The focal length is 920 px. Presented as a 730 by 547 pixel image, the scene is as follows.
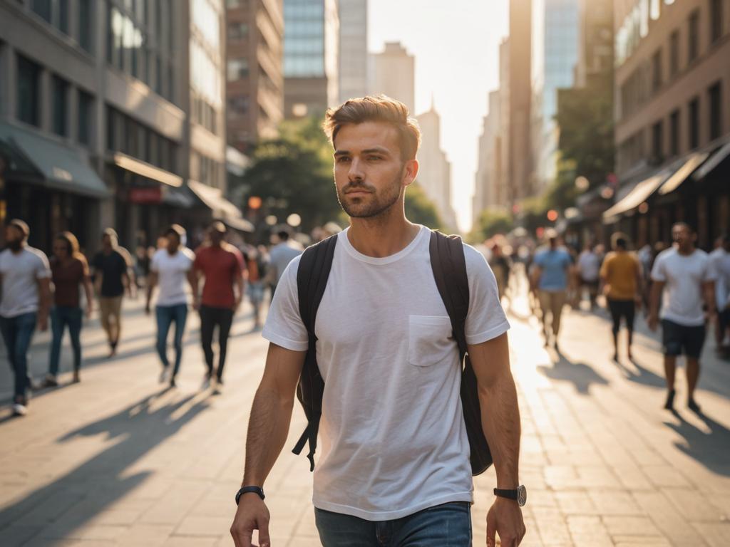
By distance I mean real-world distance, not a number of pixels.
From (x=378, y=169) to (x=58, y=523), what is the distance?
3.62 meters

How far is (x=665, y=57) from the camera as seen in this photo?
117 ft

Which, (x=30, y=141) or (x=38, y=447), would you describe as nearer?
(x=38, y=447)

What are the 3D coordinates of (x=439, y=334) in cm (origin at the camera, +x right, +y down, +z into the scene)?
(22, 18, 273)

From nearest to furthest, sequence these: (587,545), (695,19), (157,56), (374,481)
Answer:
(374,481) → (587,545) → (695,19) → (157,56)

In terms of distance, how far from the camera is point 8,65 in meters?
23.5

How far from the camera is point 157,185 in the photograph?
3788cm

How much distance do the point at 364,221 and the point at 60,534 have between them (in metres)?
3.30

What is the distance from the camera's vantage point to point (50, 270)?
1140cm

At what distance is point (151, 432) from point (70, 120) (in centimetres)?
2352

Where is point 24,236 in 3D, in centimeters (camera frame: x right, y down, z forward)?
(-357, -38, 964)

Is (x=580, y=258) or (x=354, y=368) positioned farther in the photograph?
(x=580, y=258)

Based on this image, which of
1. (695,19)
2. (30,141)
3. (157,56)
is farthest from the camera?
(157,56)

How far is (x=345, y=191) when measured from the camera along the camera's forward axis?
278 cm

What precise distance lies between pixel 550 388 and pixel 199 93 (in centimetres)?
4306

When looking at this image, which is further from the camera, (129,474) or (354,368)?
(129,474)

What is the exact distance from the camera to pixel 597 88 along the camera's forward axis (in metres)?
62.1

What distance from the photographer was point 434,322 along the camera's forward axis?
8.95ft

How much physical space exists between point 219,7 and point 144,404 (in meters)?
50.7

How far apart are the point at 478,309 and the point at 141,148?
3860 centimetres

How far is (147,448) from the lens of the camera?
7.43m

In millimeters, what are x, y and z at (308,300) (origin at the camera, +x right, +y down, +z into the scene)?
(-173, 81, 2805)

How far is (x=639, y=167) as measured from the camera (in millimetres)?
40375
